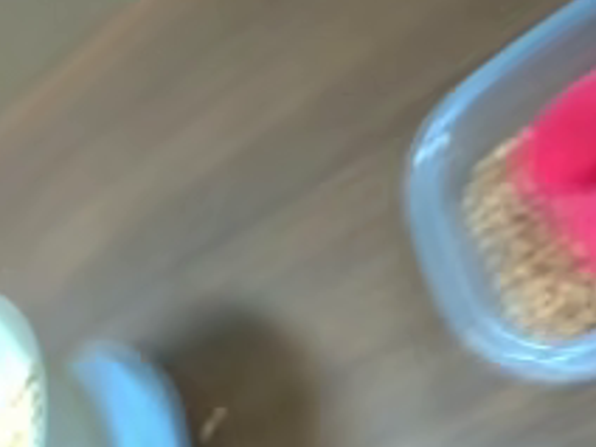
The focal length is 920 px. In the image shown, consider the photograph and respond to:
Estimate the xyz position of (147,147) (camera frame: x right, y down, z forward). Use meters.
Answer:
(-0.093, -0.048, 0.565)

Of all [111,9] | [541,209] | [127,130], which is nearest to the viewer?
[541,209]

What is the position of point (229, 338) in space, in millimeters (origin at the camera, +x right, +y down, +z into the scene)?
(-35, 58, 471)

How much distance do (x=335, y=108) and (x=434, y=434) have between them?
0.583 feet

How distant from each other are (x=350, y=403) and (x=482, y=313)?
12.6cm

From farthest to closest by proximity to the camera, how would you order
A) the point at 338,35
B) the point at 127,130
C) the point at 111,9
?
the point at 111,9 > the point at 127,130 > the point at 338,35

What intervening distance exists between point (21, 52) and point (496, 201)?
42.9 cm

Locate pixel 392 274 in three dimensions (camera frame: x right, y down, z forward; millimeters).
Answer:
(43, 22, 419)

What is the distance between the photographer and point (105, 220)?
1.866 feet

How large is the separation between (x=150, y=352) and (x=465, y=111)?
0.248 metres

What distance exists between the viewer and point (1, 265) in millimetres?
629

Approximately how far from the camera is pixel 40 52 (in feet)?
2.148

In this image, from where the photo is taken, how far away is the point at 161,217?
536 mm

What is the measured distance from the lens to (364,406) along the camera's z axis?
40.6 centimetres

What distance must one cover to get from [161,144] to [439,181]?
26.4 centimetres

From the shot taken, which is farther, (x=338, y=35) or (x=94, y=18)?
(x=94, y=18)

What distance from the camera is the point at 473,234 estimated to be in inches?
13.16

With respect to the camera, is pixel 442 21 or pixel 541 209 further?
pixel 442 21

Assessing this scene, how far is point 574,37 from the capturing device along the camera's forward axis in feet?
1.042

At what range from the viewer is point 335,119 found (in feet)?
1.550

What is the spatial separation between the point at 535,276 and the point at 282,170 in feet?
0.649

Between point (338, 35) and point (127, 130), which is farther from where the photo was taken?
point (127, 130)

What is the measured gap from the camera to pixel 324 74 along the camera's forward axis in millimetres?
488
